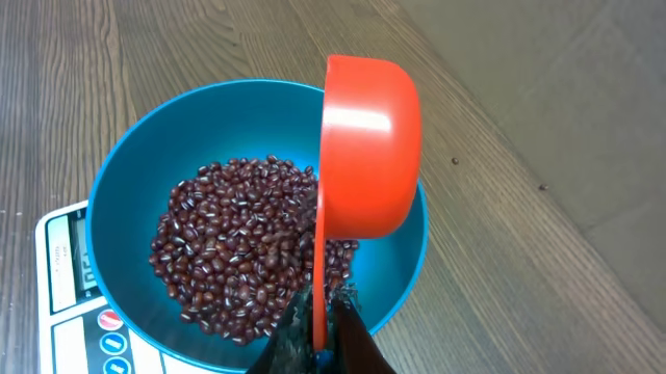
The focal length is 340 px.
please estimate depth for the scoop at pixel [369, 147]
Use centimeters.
8.9
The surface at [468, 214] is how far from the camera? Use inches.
12.5
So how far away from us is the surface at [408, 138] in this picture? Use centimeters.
9.1
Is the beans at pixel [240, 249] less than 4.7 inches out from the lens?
no
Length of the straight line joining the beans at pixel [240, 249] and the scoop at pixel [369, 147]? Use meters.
0.136
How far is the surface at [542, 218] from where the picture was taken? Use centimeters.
33.3
